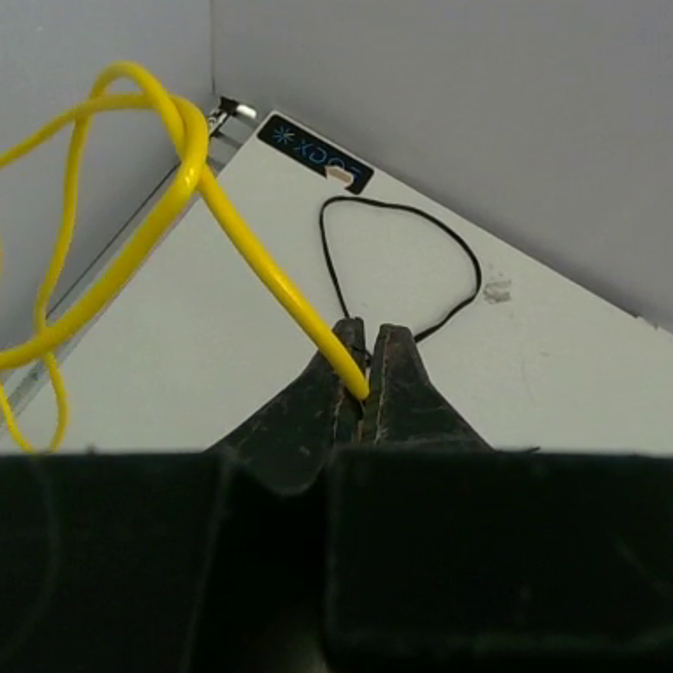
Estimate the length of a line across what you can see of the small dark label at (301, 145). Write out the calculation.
Real span ≈ 11.2 cm
Opposite edges: (264, 124), (366, 183)
Span in the image = √((366 - 264)² + (183 - 124)²) = 118 px
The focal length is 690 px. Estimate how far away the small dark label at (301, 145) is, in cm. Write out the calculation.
Depth = focal length × real span / span in the image = 690 × 11.2 / 118 = 65.5 cm
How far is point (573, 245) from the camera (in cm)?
62.3
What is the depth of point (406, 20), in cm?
50.6
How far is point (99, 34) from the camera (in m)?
0.440
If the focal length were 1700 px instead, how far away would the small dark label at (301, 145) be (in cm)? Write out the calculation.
Depth = focal length × real span / span in the image = 1700 × 11.2 / 118 = 161.4 cm
